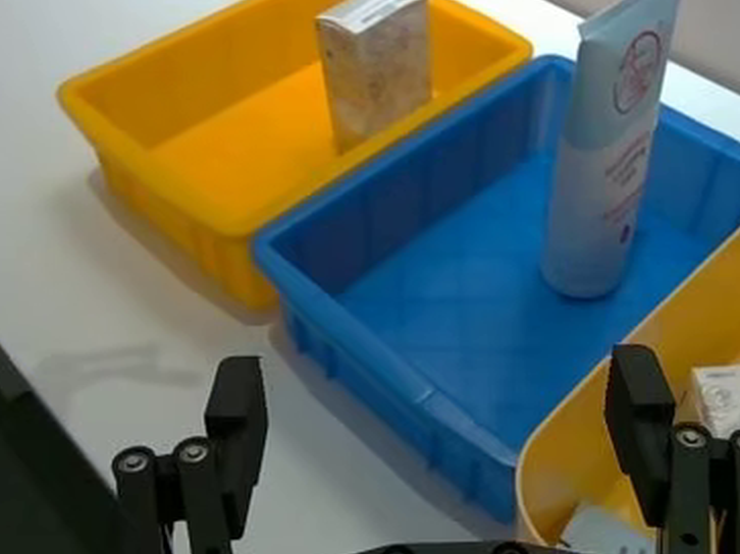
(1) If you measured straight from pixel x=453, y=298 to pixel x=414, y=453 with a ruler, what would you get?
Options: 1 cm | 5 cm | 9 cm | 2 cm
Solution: 9 cm
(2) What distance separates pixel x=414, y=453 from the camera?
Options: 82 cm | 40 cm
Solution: 40 cm
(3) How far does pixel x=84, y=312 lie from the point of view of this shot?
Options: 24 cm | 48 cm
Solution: 48 cm
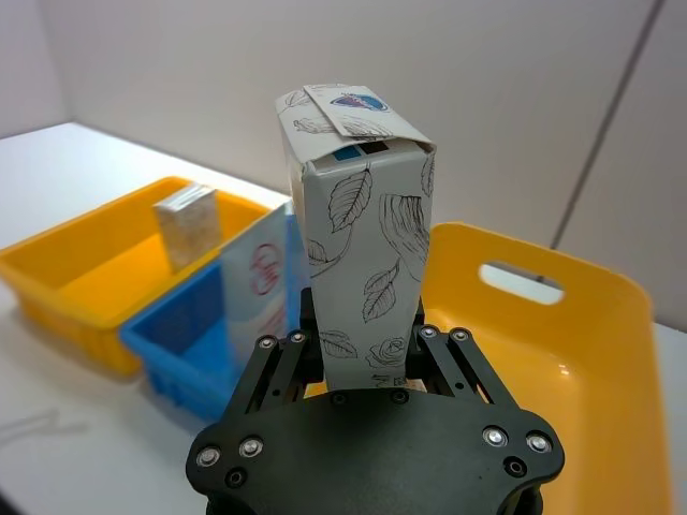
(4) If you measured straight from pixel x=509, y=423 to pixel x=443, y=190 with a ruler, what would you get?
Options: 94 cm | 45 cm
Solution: 45 cm
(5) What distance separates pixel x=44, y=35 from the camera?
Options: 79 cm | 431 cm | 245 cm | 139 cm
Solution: 79 cm
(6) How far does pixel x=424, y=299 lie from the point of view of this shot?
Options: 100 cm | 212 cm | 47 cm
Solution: 47 cm
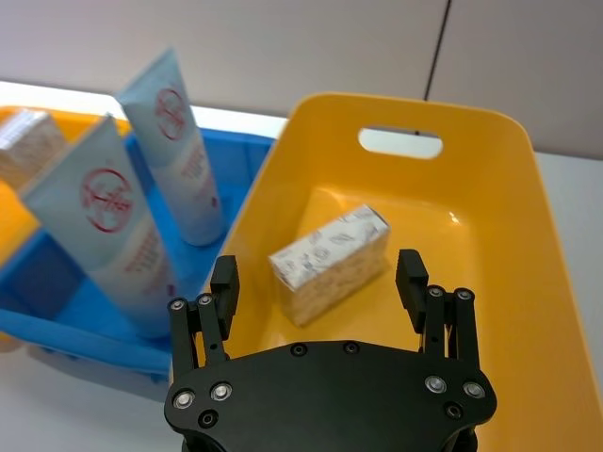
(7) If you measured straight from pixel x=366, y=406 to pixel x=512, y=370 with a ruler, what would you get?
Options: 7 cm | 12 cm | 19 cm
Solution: 19 cm
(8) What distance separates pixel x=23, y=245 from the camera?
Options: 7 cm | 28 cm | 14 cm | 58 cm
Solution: 28 cm
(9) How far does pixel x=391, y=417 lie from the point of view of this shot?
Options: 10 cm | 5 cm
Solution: 10 cm
